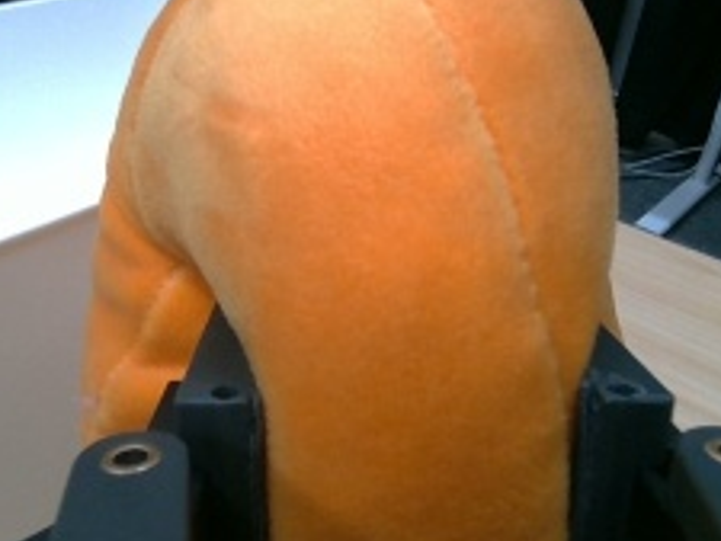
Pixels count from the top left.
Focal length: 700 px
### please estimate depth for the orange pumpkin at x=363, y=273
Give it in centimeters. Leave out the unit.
6.8

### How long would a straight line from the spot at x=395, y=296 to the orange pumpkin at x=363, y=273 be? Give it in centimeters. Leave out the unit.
0.4

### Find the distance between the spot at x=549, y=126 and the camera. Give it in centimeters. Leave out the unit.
7.3

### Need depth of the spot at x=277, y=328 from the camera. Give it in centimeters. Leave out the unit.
7.1

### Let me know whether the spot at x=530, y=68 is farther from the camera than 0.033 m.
yes

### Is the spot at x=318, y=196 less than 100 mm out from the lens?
yes

